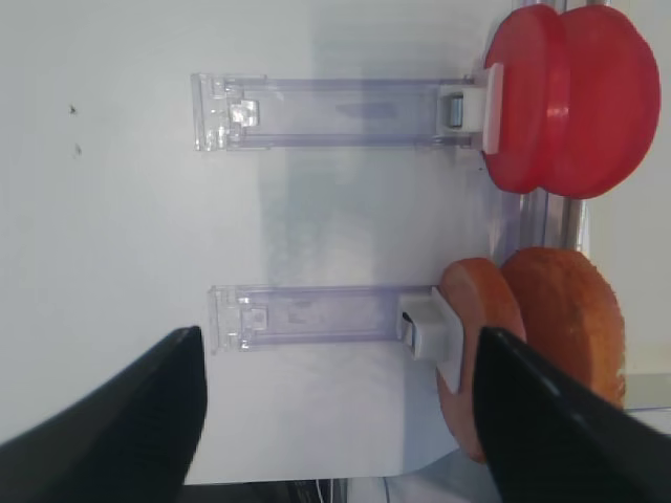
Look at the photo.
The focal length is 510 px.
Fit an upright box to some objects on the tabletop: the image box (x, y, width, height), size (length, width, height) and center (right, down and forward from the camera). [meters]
1. clear plastic slider rail: [192, 65, 311, 88], [0.143, 0.039, 0.049], [0.001, -0.067, 0.246] m

